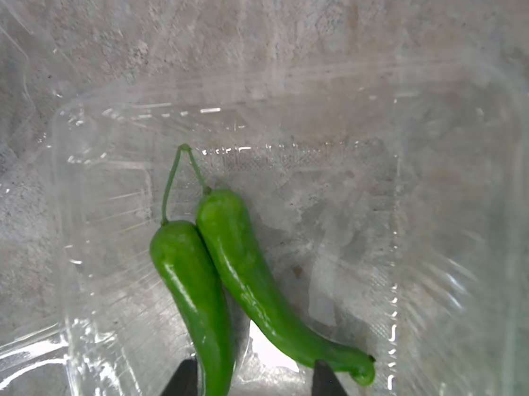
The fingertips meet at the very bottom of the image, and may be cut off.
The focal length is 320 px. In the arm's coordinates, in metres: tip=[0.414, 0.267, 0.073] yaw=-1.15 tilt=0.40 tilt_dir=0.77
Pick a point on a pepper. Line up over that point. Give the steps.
Pepper: pixel (224, 222)
Where the gripper would land: (277, 319)
Offset right in the image ~ -0.022 m
Offset up in the image ~ 0.037 m
Image right, in the arm's axes = (cos(yaw), sin(yaw)) = (cos(-1.15), sin(-1.15)) = (0.408, -0.913)
Image up, in the arm's axes = (-sin(yaw), cos(yaw)) = (0.913, 0.408)
Move = offset right * image right + offset up * image up = -0.022 * (0.408, -0.913) + 0.037 * (0.913, 0.408) = (0.025, 0.035) m
Target = tip + move = (0.414, 0.267) + (0.025, 0.035) = (0.439, 0.302) m
Length of the move = sqrt(0.025**2 + 0.035**2) = 0.043 m
Lined up already (within 0.02 m)? 0.043 >= 0.02, so no
